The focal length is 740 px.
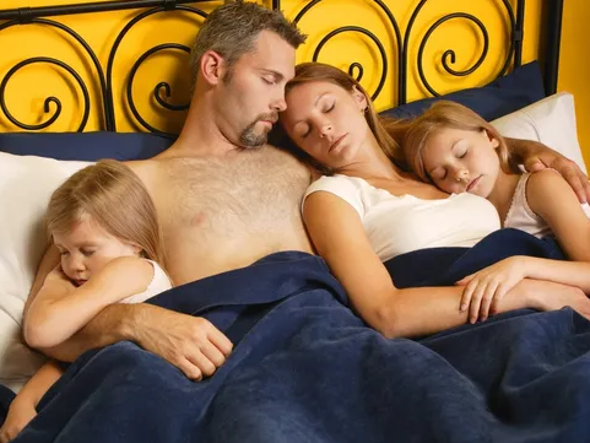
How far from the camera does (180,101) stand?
194cm

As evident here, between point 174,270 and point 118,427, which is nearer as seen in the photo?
point 118,427

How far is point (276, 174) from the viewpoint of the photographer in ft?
5.81

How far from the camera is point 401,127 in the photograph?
1936 mm

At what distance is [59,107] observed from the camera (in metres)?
1.83

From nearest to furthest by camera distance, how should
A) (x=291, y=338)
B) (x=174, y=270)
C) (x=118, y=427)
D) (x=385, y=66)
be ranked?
(x=118, y=427), (x=291, y=338), (x=174, y=270), (x=385, y=66)

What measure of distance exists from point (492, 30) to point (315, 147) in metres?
0.87

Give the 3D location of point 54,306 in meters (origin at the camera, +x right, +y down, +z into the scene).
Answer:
(-0.45, 0.16, 1.37)

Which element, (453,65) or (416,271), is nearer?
(416,271)

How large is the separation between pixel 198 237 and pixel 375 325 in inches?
17.1

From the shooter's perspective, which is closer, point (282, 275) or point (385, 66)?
point (282, 275)

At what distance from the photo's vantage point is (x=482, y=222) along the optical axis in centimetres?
167

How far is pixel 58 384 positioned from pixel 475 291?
778 millimetres

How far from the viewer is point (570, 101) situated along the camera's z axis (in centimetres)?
214

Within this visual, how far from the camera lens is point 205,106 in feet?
5.80

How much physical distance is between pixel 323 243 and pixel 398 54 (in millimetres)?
820

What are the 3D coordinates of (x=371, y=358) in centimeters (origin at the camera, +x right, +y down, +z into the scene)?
(12, 22, 122)

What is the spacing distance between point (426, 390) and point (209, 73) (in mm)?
965

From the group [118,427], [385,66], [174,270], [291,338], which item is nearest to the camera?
[118,427]

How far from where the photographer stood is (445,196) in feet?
5.74

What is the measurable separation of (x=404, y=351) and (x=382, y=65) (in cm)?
117

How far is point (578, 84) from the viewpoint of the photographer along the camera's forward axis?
2390mm

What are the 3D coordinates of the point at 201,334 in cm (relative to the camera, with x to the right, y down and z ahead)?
(-16, 20, 130)
